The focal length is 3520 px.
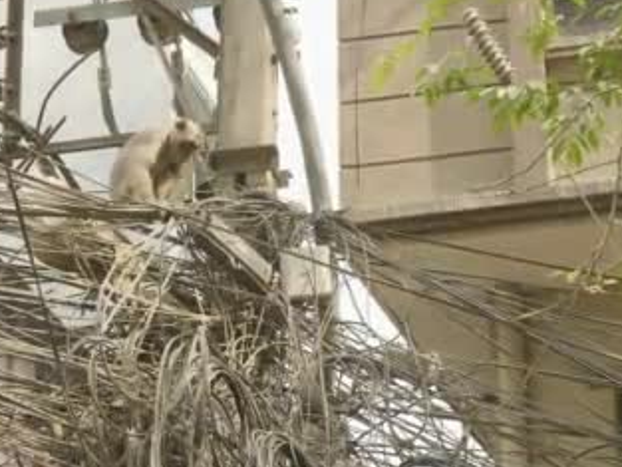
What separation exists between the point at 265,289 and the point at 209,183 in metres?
1.30

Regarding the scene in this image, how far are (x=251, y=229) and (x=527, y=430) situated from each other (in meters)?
1.13

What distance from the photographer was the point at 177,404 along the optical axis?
973cm

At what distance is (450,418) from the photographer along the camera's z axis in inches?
439

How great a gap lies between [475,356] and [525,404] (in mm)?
1914

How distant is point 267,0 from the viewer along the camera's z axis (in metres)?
11.2

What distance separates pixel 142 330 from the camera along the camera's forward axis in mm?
10192

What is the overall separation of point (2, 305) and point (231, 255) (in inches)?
30.0

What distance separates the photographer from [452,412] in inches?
443

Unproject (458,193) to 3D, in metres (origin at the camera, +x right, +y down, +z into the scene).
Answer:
(0.64, -0.17, 15.36)

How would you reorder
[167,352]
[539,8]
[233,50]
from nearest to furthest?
[167,352] → [233,50] → [539,8]

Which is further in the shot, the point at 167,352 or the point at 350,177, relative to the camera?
the point at 350,177

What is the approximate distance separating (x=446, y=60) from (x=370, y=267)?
11.5 ft

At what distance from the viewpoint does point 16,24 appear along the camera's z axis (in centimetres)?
1626

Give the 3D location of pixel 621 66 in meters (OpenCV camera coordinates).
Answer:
(1.13, -0.61, 12.82)

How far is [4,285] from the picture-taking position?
10.6 m

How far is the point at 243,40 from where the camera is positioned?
12.0 meters

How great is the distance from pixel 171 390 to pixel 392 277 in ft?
7.28

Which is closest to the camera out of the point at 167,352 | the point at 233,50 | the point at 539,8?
the point at 167,352

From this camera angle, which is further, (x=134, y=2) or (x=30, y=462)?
(x=134, y=2)

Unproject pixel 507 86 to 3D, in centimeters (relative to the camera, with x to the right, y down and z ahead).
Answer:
(75, -56, 1353)

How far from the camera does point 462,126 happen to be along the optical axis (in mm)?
15897
